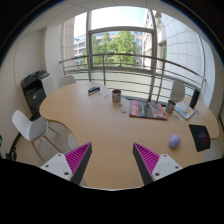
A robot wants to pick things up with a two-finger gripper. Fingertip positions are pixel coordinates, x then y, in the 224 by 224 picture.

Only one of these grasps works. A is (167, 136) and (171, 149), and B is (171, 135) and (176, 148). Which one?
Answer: B

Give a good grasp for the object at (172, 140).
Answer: [[169, 137], [179, 146]]

